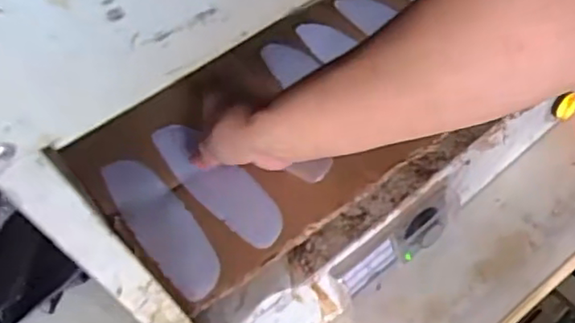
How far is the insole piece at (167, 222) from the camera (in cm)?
48.1
